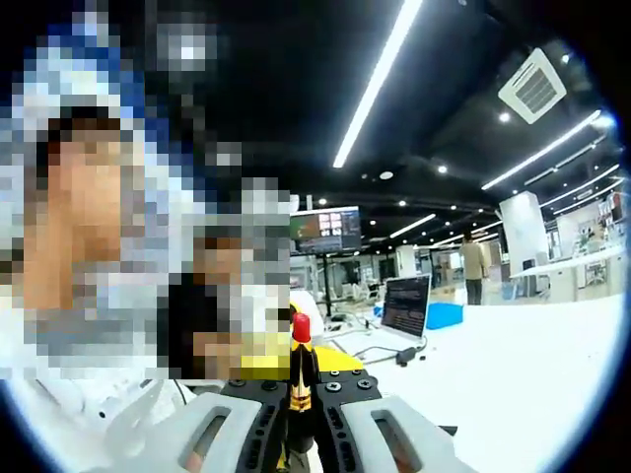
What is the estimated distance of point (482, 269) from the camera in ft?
8.57

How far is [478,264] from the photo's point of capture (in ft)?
8.66
